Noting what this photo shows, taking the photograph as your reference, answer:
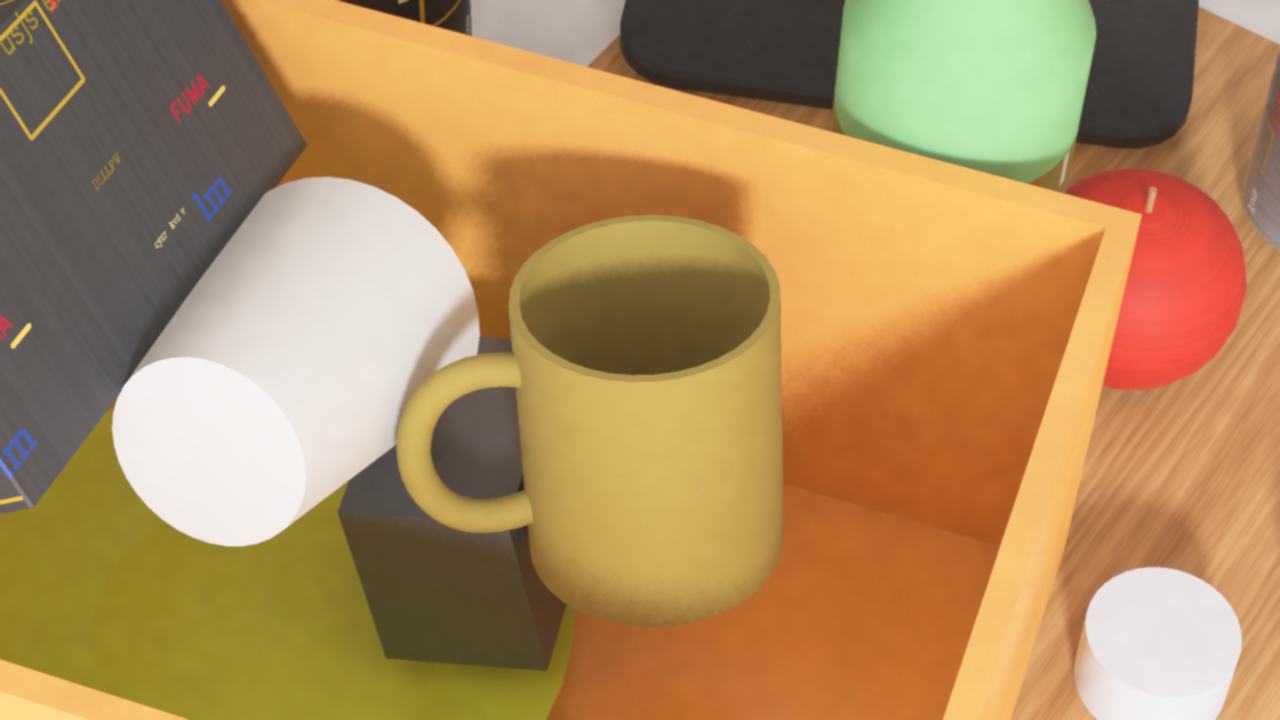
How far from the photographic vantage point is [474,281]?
0.974m

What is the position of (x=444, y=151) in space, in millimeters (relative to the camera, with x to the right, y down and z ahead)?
(-62, -66, 928)

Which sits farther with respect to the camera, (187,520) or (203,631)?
(203,631)

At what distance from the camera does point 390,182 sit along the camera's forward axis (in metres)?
0.949

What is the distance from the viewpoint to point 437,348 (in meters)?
0.855

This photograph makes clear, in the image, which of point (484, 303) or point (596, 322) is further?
point (484, 303)

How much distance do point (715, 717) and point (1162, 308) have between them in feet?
0.669

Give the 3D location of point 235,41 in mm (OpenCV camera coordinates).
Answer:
(-121, -96, 881)

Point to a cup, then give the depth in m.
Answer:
(292, 360), 0.805 m

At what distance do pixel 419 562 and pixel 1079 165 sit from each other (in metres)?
0.338

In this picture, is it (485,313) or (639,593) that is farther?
(485,313)

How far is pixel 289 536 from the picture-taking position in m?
0.978

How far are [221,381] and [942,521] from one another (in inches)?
11.45

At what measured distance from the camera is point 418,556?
891mm

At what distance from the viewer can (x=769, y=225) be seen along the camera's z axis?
2.961ft

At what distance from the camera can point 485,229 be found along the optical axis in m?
0.951

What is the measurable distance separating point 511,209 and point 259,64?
0.323 feet

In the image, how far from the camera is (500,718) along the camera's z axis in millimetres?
925
